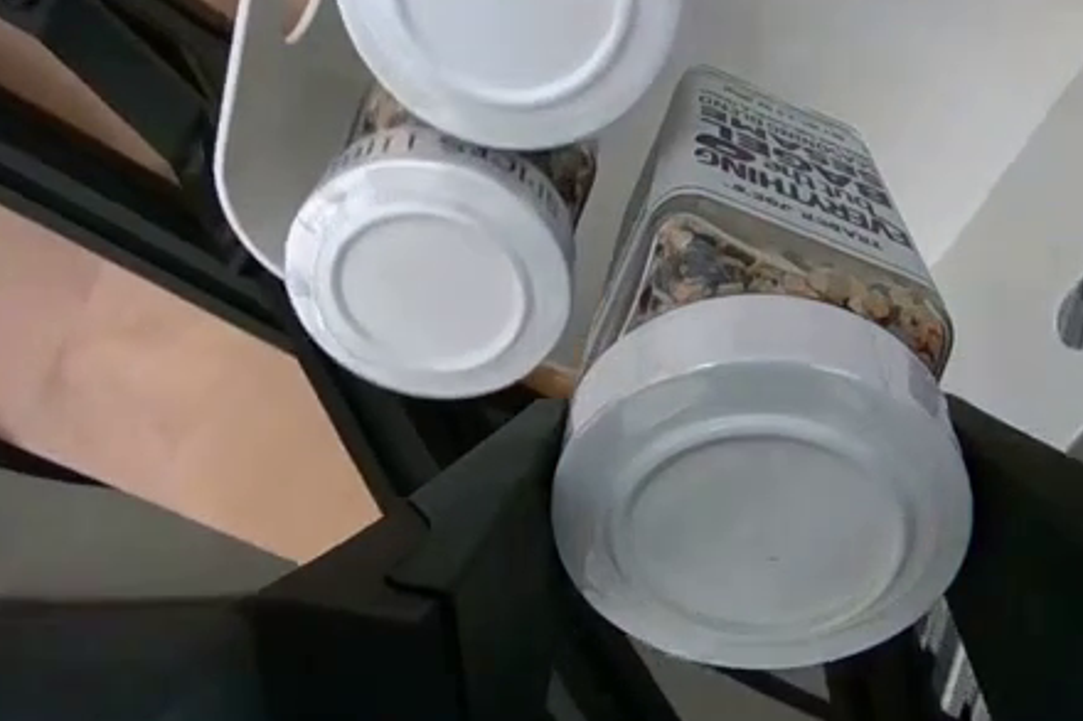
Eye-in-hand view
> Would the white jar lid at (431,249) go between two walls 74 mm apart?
yes
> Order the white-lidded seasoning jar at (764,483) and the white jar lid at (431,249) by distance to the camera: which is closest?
the white-lidded seasoning jar
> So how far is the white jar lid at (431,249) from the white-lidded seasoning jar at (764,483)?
62 mm
